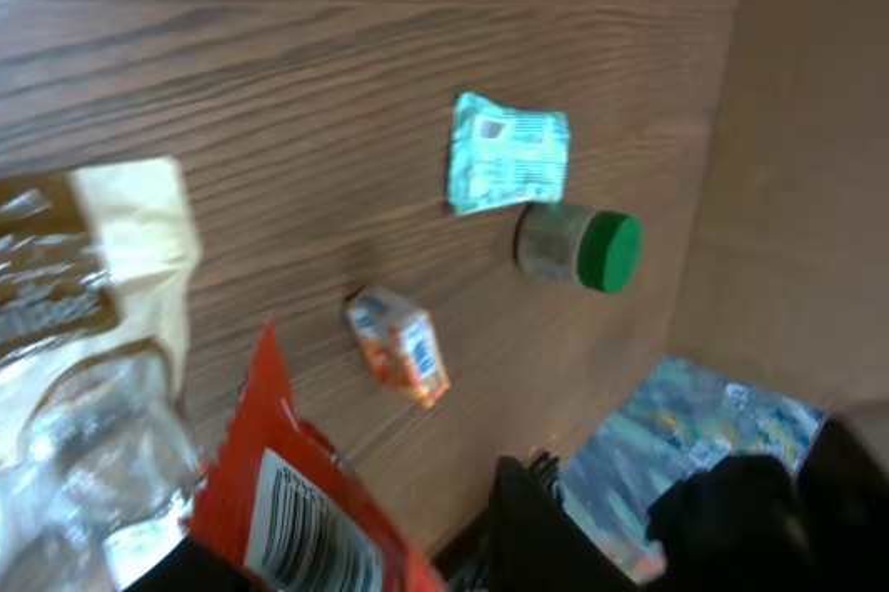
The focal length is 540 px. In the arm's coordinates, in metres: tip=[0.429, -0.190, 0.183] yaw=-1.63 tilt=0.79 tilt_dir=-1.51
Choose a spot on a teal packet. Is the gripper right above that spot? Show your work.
Teal packet: pixel (509, 142)
Where the gripper would land: (65, 261)
Offset right in the image ≈ 0.299 m
Offset up in the image ≈ 0.026 m
Image right, in the arm's axes = (cos(yaw), sin(yaw)) = (cos(-1.63), sin(-1.63)) = (-0.059, -0.998)
Image up, in the arm's axes = (-sin(yaw), cos(yaw)) = (0.998, -0.059)
Move = offset right * image right + offset up * image up = 0.299 * (-0.059, -0.998) + 0.026 * (0.998, -0.059) = (0.008, -0.300) m
Target = tip + move = (0.429, -0.190) + (0.008, -0.300) = (0.437, -0.490) m
Length of the move = sqrt(0.008^2 + (-0.300)^2) = 0.300 m
Lined up (within 0.02 m)? 0.300 >= 0.02, so no
